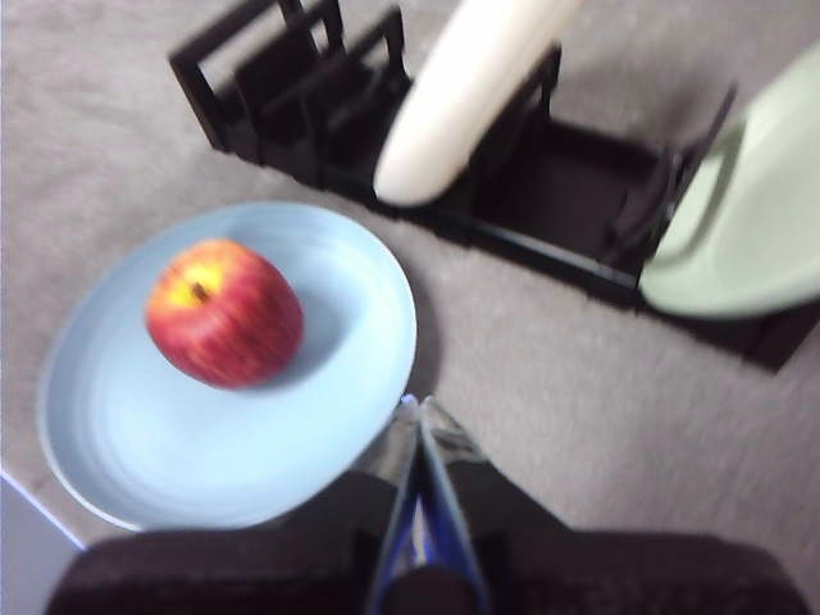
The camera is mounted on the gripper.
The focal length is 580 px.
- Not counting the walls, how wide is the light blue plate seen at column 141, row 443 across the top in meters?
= 0.189
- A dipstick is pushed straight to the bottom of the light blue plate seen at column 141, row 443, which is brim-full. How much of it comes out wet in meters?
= 0.021
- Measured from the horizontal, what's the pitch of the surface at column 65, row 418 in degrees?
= 39
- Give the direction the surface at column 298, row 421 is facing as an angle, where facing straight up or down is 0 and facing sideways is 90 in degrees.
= 4
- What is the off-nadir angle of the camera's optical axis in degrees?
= 34
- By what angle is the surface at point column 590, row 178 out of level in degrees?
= 1
